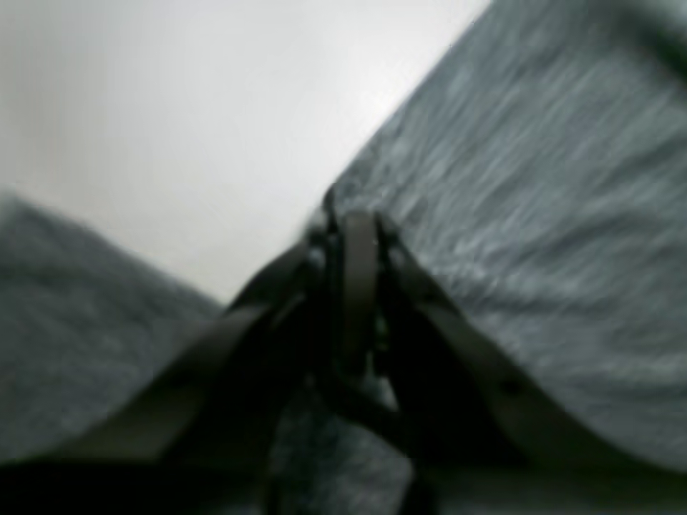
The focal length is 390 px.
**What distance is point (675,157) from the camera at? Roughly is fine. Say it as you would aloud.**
sixteen centimetres

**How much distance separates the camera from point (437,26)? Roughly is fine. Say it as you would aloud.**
fifteen centimetres

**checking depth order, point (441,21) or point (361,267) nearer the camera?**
point (361,267)

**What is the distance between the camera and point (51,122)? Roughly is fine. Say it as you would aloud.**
thirteen centimetres

